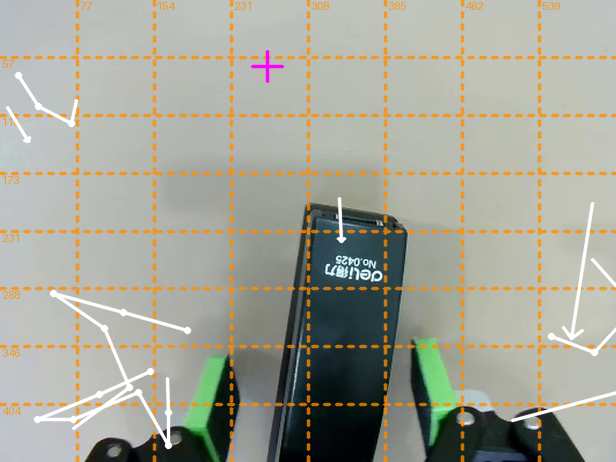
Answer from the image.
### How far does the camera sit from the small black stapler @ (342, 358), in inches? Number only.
4.5

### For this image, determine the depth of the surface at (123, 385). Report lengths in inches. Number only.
6.4

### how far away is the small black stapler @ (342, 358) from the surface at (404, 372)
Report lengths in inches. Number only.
2.3

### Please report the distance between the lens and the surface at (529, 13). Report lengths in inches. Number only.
5.6

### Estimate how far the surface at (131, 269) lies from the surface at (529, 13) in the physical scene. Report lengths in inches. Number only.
7.6

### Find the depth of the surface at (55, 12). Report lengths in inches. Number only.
5.4

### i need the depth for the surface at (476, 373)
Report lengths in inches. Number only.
6.4

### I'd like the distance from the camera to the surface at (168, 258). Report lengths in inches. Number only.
6.1

